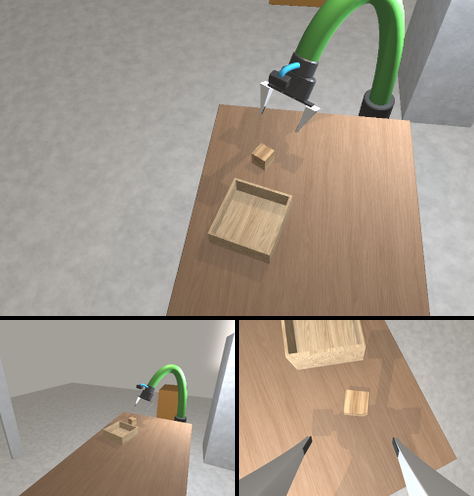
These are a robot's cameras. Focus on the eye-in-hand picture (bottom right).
In this photo, of the block at [356, 402] and the tray at [322, 339], the one closer to the camera is the block.
In this photo, of the spot at [364, 343] and the spot at [455, 449], the one closer to the camera is the spot at [364, 343].
The camera is separated from the spot at [469, 335] by 1273 millimeters.
The spot at [438, 405] lies at roughly 1133 millimeters from the camera.
From where the picture was taken, the spot at [466, 371] is about 1206 millimeters away.
The image puts the spot at [447, 343] at a depth of 1243 millimeters.
